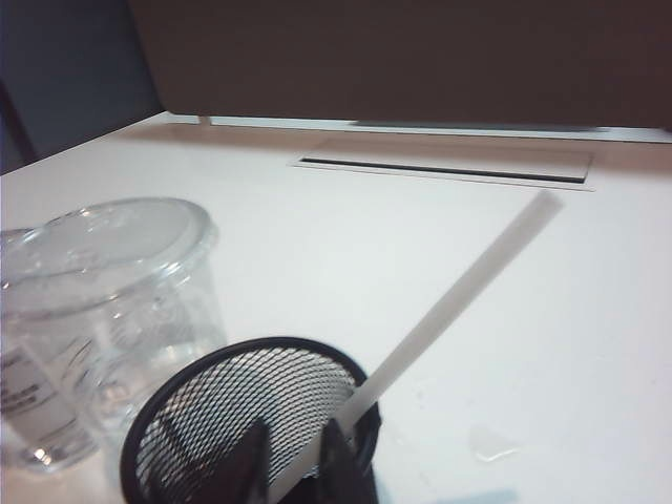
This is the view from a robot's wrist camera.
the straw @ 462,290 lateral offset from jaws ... Right 0.10 m.
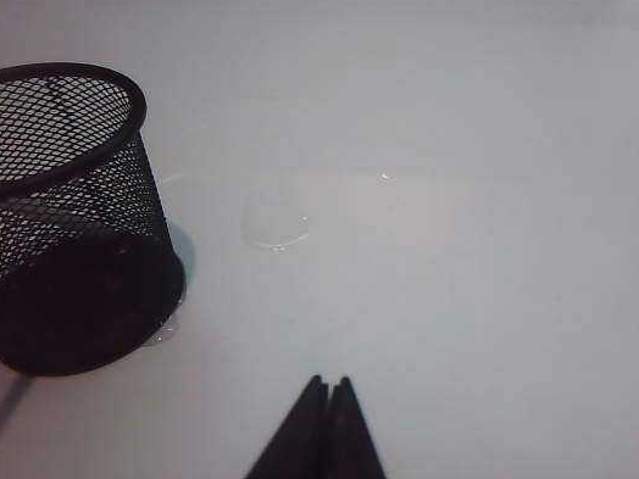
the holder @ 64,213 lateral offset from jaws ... Left 0.11 m.
